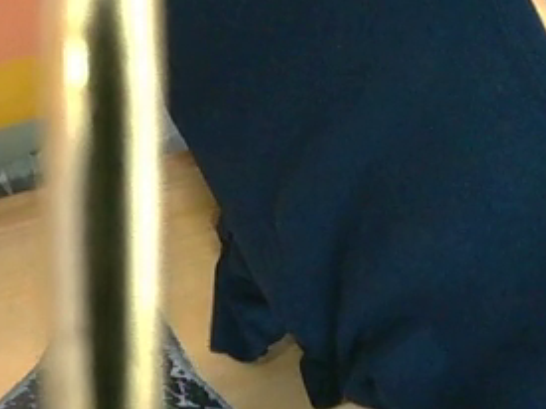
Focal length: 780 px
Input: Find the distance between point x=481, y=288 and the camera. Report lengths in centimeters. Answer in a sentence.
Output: The depth of point x=481, y=288 is 41.3 centimeters.
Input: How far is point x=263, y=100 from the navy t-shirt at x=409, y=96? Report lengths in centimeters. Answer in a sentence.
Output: A straight line from point x=263, y=100 to the navy t-shirt at x=409, y=96 would be 9.5 centimeters long.
